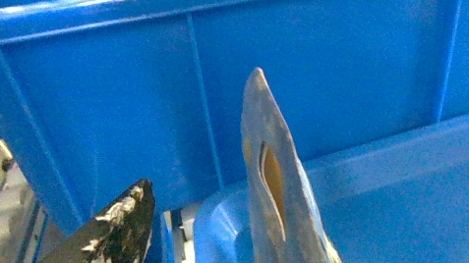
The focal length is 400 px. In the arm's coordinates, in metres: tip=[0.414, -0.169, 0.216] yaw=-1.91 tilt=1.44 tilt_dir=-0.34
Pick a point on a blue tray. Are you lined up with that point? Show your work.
Blue tray: pixel (396, 196)
Going straight down, the gripper lands at: (320, 212)
Error right in the picture ≈ 0.069 m
Error up in the picture ≈ 0.133 m
Picture right, in the arm's axes = (cos(yaw), sin(yaw)) = (cos(-1.91), sin(-1.91)) = (-0.333, -0.943)
Picture up, in the arm's axes = (-sin(yaw), cos(yaw)) = (0.943, -0.333)
Move = error right × picture right + error up × picture up = 0.069 × (-0.333, -0.943) + 0.133 × (0.943, -0.333) = (0.102, -0.109) m
Goal = tip + move = (0.414, -0.169) + (0.102, -0.109) = (0.516, -0.278) m
Distance to move = √(0.102² + (-0.109)²) = 0.149 m
Lined up (within 0.02 m)? 0.149 ≥ 0.02, so no
